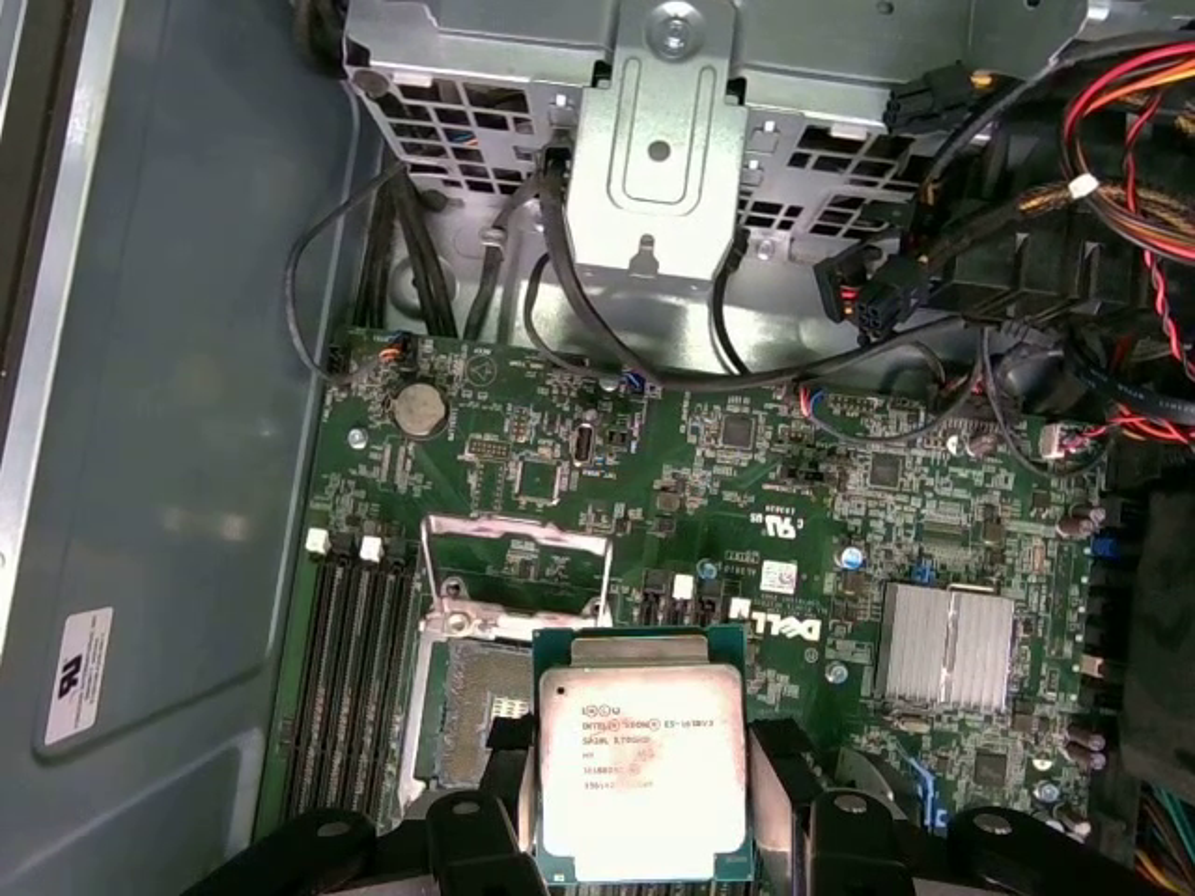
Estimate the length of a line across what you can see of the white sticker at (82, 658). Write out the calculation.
Actual span ≈ 3.0 cm
Opposite edges: (68, 737), (91, 611)
Apparent span = sqrt((91 - 68)^2 + (737 - 611)^2) = 128 px
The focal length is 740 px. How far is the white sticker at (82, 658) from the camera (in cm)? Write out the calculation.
Distance = focal length * actual span / apparent span = 740 * 3.0 / 128 = 17.3 cm
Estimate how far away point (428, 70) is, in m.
0.217
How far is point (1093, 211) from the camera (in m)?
0.194
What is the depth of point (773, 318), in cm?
30.2
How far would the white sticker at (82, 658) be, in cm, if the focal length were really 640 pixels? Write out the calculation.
Distance = focal length * actual span / apparent span = 640 * 3.0 / 128 = 15.0 cm
